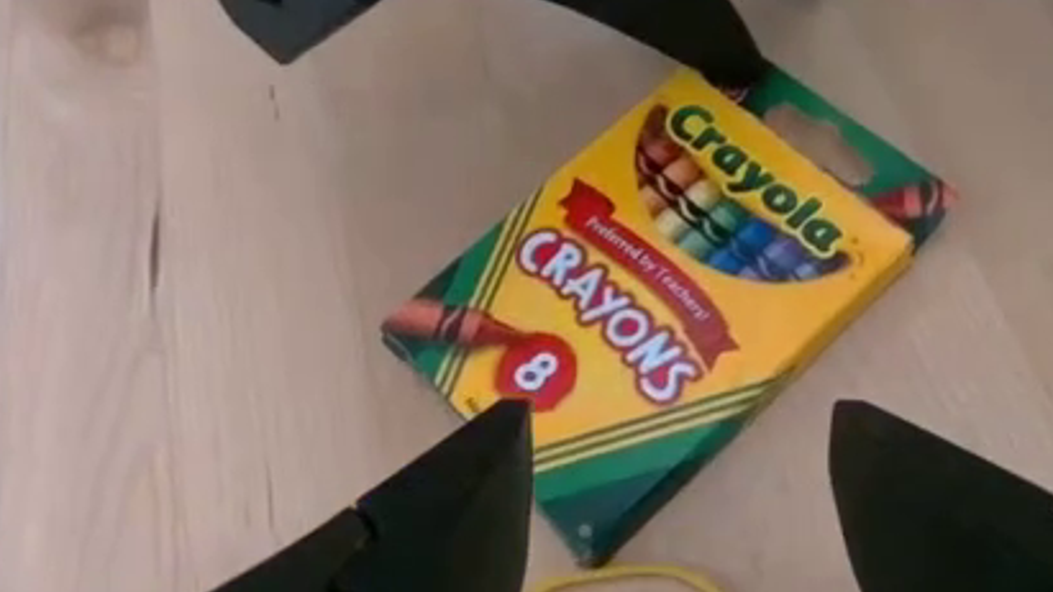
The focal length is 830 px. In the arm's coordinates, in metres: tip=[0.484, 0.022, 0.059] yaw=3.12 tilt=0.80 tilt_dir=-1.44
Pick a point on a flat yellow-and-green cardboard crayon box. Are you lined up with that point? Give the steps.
Flat yellow-and-green cardboard crayon box: pixel (669, 313)
Spot straight below the gripper: (718, 527)
Error right in the picture: about -0.009 m
Error up in the picture: about 0.044 m
Picture right, in the arm's axes = (cos(yaw), sin(yaw)) = (cos(3.12), sin(3.12)) = (-1.000, 0.022)
Picture up, in the arm's axes = (-sin(yaw), cos(yaw)) = (-0.022, -1.000)
Move = error right * picture right + error up * picture up = -0.009 * (-1.000, 0.022) + 0.044 * (-0.022, -1.000) = (0.008, -0.044) m
Target = tip + move = (0.484, 0.022) + (0.008, -0.044) = (0.492, -0.022) m
Length of the move = sqrt(0.008^2 + (-0.044)^2) = 0.045 m
Lined up (within 0.02 m)? 0.045 >= 0.02, so no
